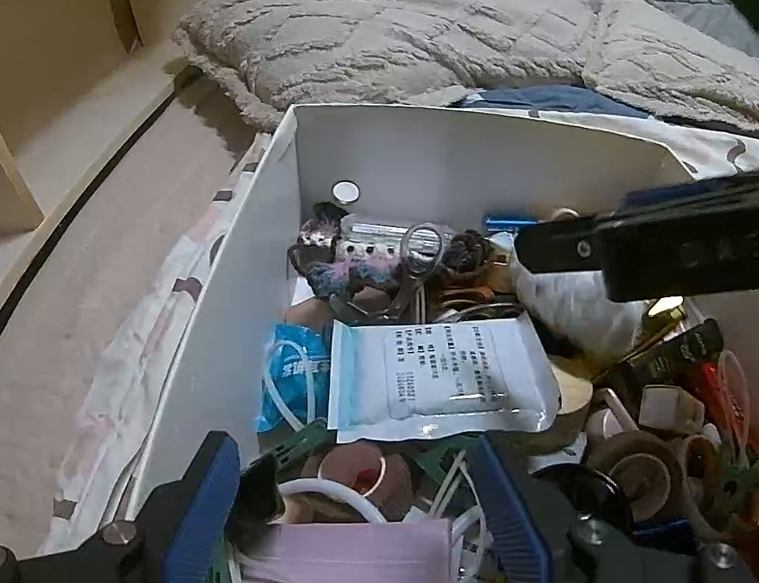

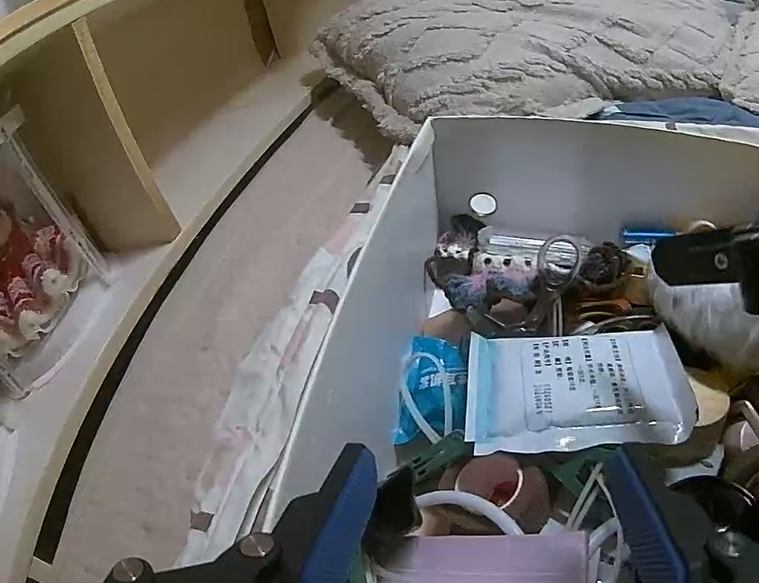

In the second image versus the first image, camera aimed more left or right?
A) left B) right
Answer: A) left
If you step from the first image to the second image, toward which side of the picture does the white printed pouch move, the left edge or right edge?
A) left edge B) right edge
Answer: B) right edge
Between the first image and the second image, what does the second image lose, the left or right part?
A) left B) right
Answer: B) right
